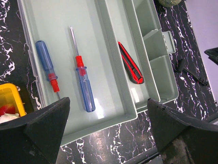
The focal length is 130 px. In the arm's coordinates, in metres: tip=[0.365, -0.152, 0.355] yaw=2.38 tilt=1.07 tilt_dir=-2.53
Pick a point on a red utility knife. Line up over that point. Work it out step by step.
Red utility knife: at (131, 66)
Going straight down, the gripper lands at: (85, 102)
Error right in the image ≈ 0.142 m
Error up in the image ≈ 0.108 m
Image right, in the arm's axes = (cos(yaw), sin(yaw)) = (cos(2.38), sin(2.38)) = (-0.724, 0.690)
Image up, in the arm's axes = (-sin(yaw), cos(yaw)) = (-0.690, -0.724)
Move = error right × image right + error up × image up = 0.142 × (-0.724, 0.690) + 0.108 × (-0.690, -0.724) = (-0.177, 0.020) m
Target = tip + move = (0.365, -0.152) + (-0.177, 0.020) = (0.188, -0.132) m
Distance to move = √((-0.177)² + 0.020²) = 0.178 m
Lined up before the move (within 0.02 m)? 0.178 ≥ 0.02, so no
